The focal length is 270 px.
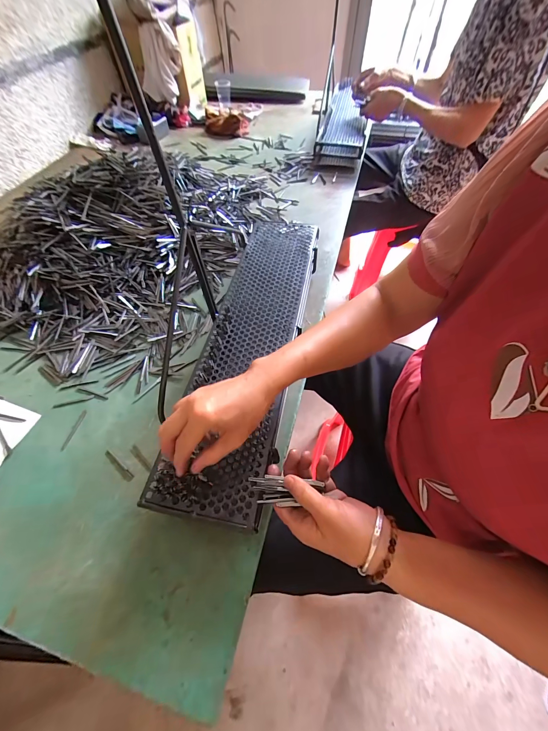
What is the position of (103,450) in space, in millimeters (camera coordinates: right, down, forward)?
(-269, 135, 436)

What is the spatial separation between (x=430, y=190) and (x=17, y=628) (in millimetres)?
1322

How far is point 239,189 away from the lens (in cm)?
85.1

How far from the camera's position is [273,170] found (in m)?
0.95

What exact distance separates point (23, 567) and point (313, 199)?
0.99m

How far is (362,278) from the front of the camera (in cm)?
138.6

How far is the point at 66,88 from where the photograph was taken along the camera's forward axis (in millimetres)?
1069

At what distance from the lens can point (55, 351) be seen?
54.6 cm

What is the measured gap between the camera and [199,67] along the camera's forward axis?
4.310 ft

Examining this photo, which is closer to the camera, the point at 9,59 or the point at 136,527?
the point at 136,527

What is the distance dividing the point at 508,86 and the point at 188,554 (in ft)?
3.86

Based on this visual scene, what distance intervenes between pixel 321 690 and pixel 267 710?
0.473ft

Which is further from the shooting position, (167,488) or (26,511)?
(26,511)

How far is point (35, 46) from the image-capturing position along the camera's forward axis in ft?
3.11

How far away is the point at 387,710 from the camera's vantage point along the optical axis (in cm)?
68.7

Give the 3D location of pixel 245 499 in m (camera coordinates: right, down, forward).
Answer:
(-0.033, 0.158, 0.323)

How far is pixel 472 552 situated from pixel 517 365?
0.19m

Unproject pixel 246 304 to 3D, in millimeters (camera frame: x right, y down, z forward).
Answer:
(-50, -112, 505)

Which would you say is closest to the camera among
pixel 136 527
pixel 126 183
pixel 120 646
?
pixel 120 646

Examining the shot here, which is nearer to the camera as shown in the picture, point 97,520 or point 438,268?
point 438,268

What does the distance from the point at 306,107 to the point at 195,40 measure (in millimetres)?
617

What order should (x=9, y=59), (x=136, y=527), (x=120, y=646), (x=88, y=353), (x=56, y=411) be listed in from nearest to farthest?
(x=120, y=646)
(x=136, y=527)
(x=56, y=411)
(x=88, y=353)
(x=9, y=59)

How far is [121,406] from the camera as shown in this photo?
18.75 inches
